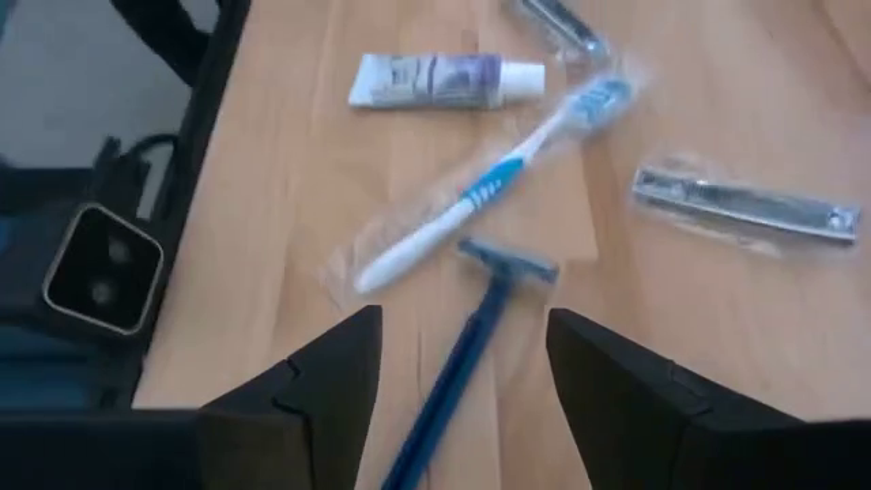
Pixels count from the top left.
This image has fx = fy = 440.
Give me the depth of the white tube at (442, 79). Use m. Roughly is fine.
Looks like 0.22 m.
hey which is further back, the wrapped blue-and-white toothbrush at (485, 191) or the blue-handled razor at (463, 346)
I think the wrapped blue-and-white toothbrush.
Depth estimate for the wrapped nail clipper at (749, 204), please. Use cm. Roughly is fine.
19 cm or so.
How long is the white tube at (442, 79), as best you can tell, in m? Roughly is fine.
0.10 m or so.
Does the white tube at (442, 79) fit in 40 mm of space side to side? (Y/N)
Y.
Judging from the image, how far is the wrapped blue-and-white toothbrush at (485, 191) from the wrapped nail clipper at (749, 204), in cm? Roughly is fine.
About 11 cm.
